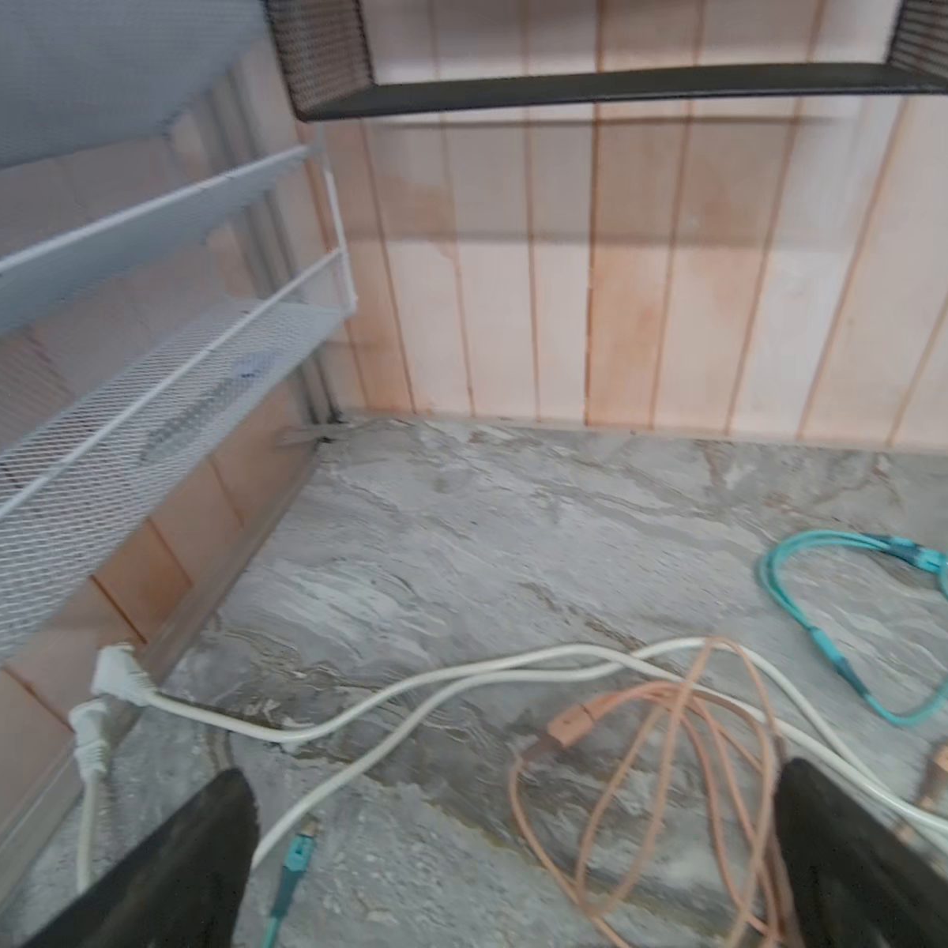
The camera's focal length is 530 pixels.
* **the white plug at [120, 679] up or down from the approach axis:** down
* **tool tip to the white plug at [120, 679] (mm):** 349
